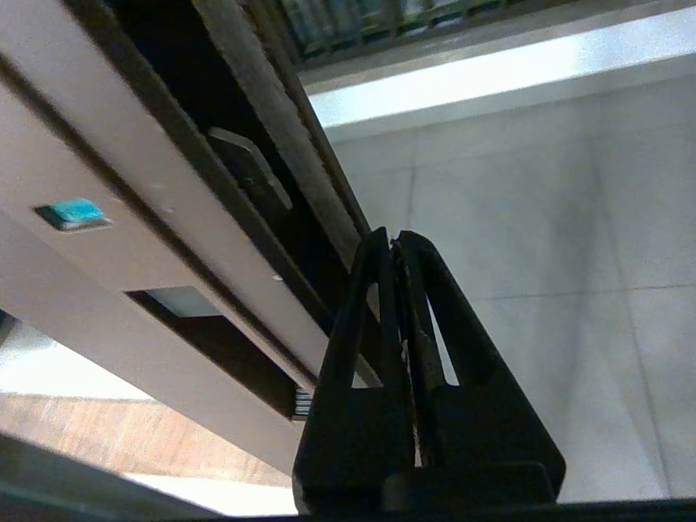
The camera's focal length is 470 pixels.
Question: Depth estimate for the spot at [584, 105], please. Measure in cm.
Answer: 140.2 centimeters

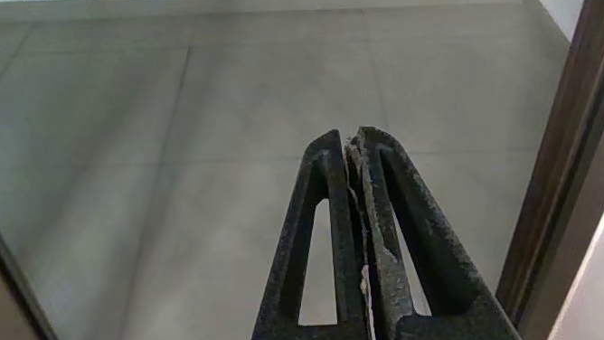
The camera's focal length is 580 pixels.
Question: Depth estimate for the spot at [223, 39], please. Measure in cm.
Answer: 166.6 centimeters

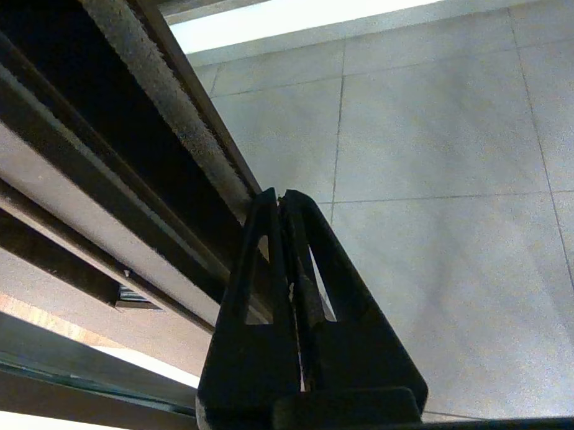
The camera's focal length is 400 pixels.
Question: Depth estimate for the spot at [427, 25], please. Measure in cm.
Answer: 138.3 centimeters

